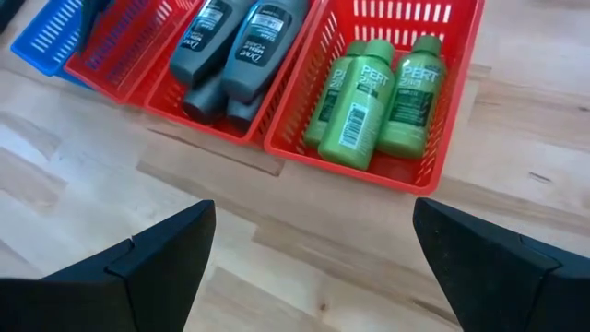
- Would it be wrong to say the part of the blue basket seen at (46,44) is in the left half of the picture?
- No.
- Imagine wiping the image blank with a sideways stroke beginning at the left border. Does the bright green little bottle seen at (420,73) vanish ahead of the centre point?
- No.
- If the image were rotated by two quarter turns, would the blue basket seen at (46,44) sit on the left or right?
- Right.
